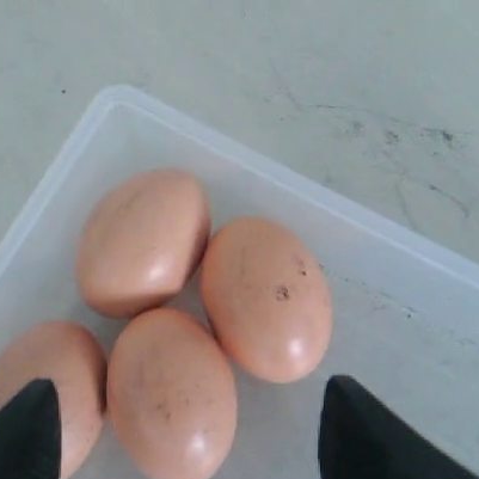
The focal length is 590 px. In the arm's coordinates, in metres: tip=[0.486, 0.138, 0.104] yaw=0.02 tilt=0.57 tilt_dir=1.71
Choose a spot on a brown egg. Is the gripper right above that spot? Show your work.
Brown egg: pixel (172, 393)
Going straight down, the gripper lands at: (201, 408)
Error right in the image: about -0.009 m
Error up in the image: about 0.003 m
Image right, in the arm's axes = (cos(yaw), sin(yaw)) = (cos(0.02), sin(0.02)) = (1.000, 0.020)
Image up, in the arm's axes = (-sin(yaw), cos(yaw)) = (-0.020, 1.000)
Move = error right * image right + error up * image up = -0.009 * (1.000, 0.020) + 0.003 * (-0.020, 1.000) = (-0.009, 0.003) m
New position = tip + move = (0.486, 0.138) + (-0.009, 0.003) = (0.477, 0.141) m
Distance to move = sqrt((-0.009)^2 + 0.003^2) = 0.009 m
Lined up (within 0.02 m)? 0.009 < 0.02, so yes
